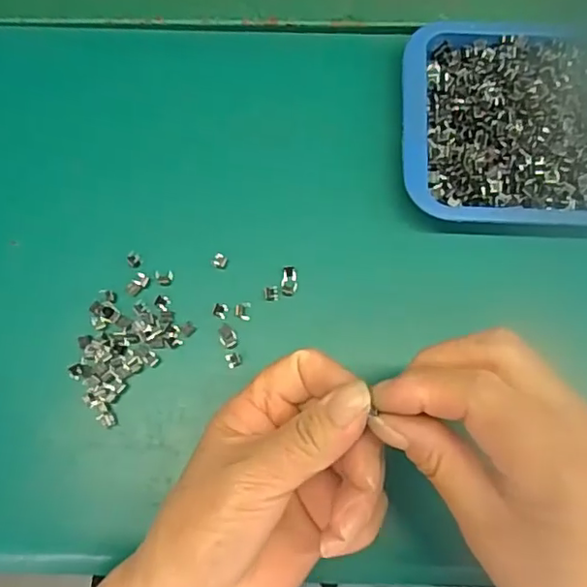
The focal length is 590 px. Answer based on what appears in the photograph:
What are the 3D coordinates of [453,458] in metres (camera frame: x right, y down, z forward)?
(0.057, 0.059, 0.210)

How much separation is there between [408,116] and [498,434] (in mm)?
188

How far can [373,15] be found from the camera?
35.1 centimetres

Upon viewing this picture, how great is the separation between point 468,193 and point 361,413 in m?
0.145

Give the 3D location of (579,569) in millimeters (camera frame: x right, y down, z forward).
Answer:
(93, 90, 192)

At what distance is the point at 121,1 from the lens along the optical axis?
355 millimetres

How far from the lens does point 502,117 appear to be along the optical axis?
30.4 cm

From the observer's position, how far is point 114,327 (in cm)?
30.7

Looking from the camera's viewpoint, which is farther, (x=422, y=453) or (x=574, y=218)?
(x=574, y=218)

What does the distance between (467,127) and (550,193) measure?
0.054m

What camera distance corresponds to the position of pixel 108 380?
30.0 centimetres

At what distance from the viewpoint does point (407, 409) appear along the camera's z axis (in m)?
0.211

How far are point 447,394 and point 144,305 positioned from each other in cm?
17.2

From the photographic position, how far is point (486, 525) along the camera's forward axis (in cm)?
20.7

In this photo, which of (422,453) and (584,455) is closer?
(584,455)

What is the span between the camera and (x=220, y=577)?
215 millimetres

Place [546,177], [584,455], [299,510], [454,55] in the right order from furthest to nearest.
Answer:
[454,55] → [546,177] → [299,510] → [584,455]

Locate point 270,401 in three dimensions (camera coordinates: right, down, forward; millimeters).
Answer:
(-10, 45, 247)

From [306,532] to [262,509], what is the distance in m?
0.044

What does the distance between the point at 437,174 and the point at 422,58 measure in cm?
6.8

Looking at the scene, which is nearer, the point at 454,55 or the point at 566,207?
the point at 566,207

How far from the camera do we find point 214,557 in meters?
0.213

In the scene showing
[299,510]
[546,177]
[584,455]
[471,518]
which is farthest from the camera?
[546,177]
